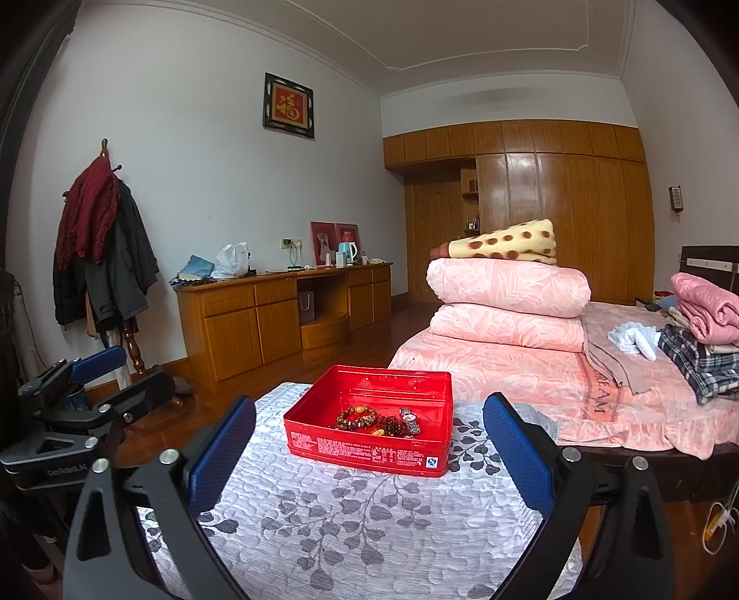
Prompt: If I'm looking through this camera, how far away is the spot at (513,490) (m)? Answer in JSON.
Response: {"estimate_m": 0.29}

Prompt: Check if the spot at (339,334) is closer to camera than the spot at (168,132). Answer in JSON.
Response: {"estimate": false}

Prompt: is the camera less than 4 meters away from the spot at (553,192)
Answer in JSON.
Response: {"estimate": true}

